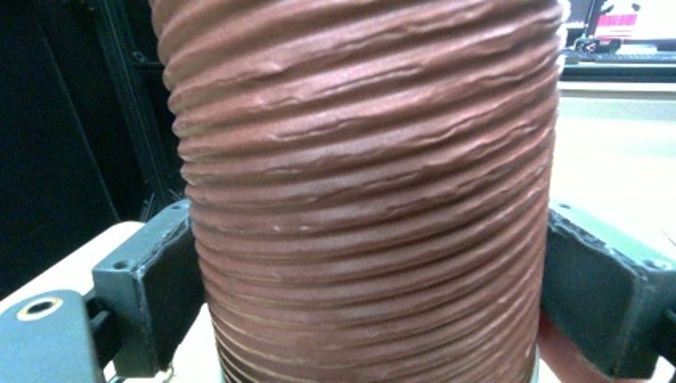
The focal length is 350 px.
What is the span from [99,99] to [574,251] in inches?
56.09

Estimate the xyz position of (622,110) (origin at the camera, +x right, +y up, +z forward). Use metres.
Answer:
(1.017, 0.286, 1.225)

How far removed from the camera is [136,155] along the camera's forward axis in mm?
1321

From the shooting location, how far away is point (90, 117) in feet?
3.770

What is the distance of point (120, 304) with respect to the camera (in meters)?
0.065

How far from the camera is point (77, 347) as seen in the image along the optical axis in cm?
5.2

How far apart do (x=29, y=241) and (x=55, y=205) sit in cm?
12.4

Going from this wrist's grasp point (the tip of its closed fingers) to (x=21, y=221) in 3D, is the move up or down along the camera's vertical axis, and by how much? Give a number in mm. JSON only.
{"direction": "down", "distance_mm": 79}

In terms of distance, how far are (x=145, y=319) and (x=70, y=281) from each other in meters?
0.492

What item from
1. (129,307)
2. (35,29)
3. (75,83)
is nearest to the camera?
(129,307)

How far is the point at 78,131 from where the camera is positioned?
1128mm

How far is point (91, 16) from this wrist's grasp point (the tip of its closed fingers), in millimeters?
1366

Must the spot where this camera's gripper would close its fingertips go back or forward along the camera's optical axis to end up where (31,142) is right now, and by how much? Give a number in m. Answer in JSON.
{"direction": "forward", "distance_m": 0.879}

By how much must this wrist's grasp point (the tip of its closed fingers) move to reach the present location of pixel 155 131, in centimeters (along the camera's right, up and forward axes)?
(-68.7, 22.9, 117.8)

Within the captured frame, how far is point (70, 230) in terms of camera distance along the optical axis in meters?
1.129

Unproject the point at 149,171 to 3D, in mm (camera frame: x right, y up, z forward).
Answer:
(-729, 76, 1340)

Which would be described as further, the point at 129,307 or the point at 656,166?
the point at 656,166

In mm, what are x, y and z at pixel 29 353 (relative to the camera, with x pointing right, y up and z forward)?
(-45, -24, 51)

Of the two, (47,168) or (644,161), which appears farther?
(644,161)

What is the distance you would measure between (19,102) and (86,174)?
0.284 meters

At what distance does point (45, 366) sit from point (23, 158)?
1.263m

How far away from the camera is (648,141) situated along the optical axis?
1.244 meters

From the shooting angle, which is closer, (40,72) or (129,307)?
(129,307)

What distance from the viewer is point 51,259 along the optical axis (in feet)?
3.561

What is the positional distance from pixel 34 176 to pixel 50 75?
30.2 centimetres

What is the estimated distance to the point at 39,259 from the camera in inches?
41.12

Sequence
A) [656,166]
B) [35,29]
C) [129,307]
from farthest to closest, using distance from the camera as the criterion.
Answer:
[656,166] → [35,29] → [129,307]
